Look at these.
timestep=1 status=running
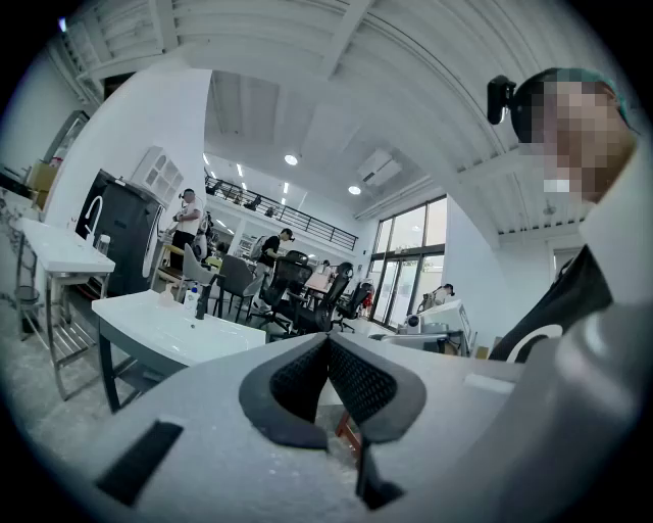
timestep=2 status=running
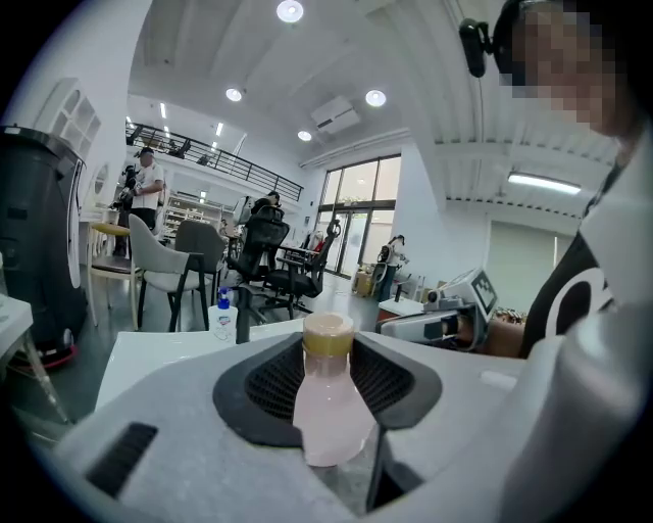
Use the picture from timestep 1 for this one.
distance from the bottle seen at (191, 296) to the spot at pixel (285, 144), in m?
6.79 m
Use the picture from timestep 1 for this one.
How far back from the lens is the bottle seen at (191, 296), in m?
0.59 m
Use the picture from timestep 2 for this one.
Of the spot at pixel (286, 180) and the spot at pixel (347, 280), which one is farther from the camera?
The spot at pixel (286, 180)
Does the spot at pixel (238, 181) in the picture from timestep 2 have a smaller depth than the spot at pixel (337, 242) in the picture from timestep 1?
Yes
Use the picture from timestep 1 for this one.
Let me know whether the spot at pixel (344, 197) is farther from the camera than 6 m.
Yes
